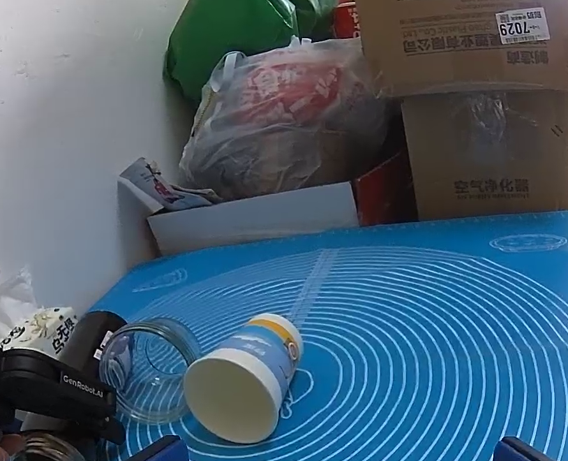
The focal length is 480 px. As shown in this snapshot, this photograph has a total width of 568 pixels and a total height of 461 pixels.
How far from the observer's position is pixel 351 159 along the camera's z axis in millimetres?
734

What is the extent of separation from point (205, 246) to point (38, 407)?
0.517 metres

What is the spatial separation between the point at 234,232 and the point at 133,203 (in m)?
0.207

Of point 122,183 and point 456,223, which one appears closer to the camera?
point 456,223

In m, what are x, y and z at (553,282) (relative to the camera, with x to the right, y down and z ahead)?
(0.256, 0.041, 0.403)

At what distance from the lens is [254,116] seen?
748 millimetres

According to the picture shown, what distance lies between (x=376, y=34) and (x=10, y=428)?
1.788 ft

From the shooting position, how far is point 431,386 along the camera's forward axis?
0.314 m

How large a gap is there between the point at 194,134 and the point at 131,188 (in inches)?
5.71

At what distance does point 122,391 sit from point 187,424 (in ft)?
0.217

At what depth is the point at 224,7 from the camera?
0.783 meters

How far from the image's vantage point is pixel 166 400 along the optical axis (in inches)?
14.72

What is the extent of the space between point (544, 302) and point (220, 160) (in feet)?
1.795

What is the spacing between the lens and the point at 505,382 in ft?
0.960

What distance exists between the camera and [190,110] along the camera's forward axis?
3.309 ft

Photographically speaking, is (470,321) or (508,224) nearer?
(470,321)

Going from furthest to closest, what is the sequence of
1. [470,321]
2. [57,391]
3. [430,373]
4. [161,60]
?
[161,60], [470,321], [430,373], [57,391]

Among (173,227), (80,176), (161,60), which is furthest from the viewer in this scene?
(161,60)

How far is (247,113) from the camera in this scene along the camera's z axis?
2.483 ft

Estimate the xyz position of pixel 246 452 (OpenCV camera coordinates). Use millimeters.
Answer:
(-29, 150, 300)

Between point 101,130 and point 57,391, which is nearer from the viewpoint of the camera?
point 57,391

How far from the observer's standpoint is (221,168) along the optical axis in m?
0.768

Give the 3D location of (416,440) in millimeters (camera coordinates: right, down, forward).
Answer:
(82, 130, 268)
